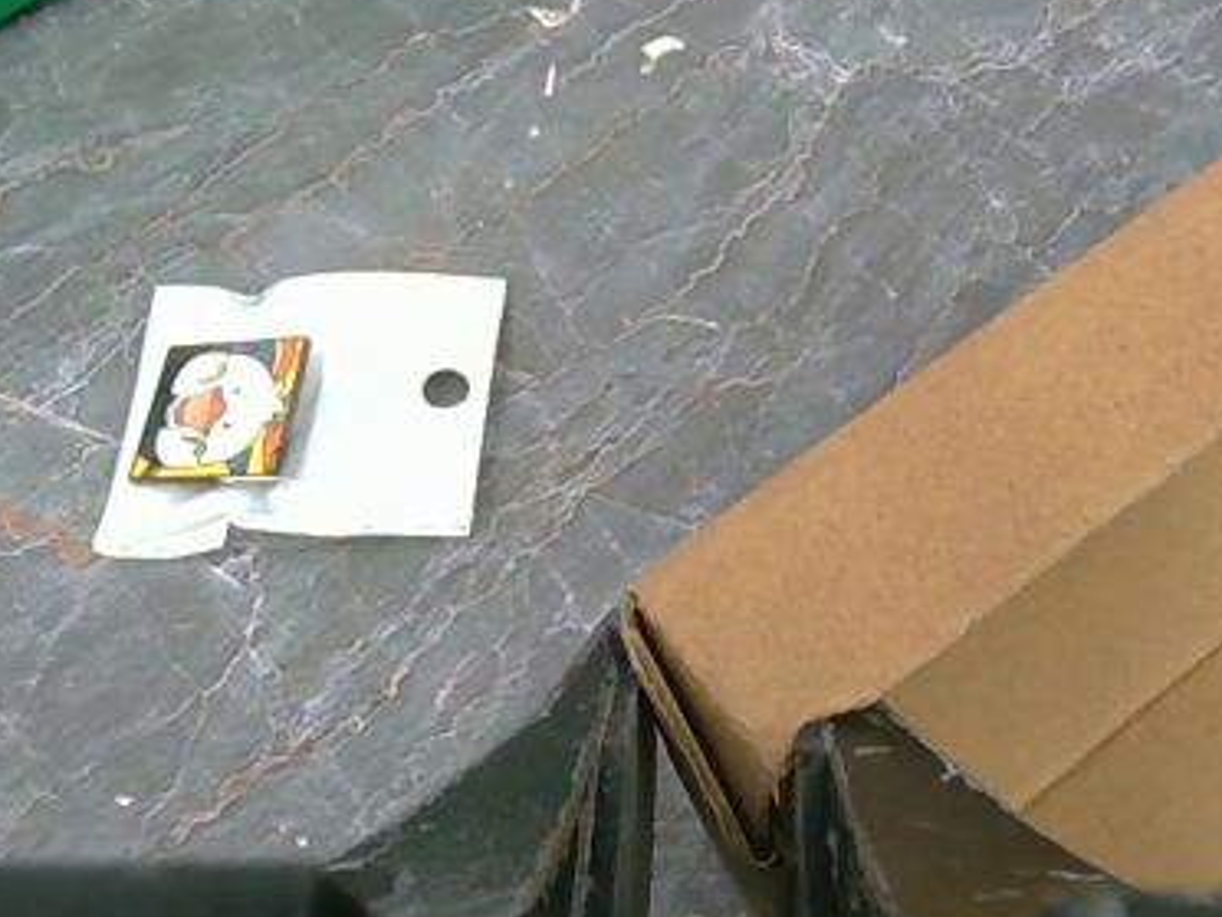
What is the camera-frame offset (left/right, up/down, forward/back) of the small white card at pixel (379, 412) relative to the cardboard at pixel (1154, 557)? Use cm. left: 12.3 / up: 2.3 / forward: 1.7
Is a gripper opening of 10 centimetres too small to fit around the small white card? Reply YES or NO. NO
